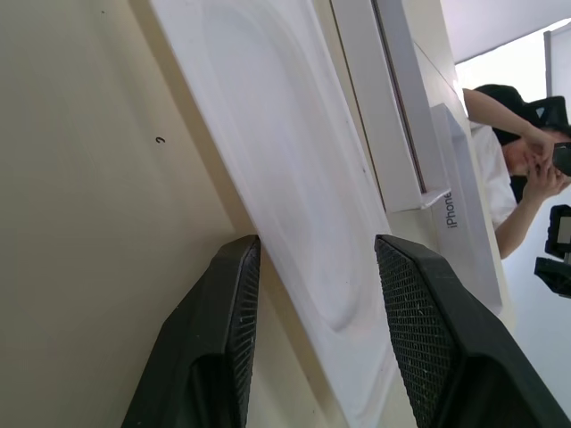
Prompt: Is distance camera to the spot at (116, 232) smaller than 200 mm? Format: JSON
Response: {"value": true}

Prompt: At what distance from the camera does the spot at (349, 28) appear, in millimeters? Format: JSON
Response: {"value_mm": 205}

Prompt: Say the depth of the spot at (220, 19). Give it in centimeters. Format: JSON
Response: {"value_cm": 10.9}

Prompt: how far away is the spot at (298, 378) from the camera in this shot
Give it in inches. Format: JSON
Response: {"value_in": 4.2}

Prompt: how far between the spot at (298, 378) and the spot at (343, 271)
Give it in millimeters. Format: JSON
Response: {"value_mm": 54}

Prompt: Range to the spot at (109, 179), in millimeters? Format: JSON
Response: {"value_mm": 76}

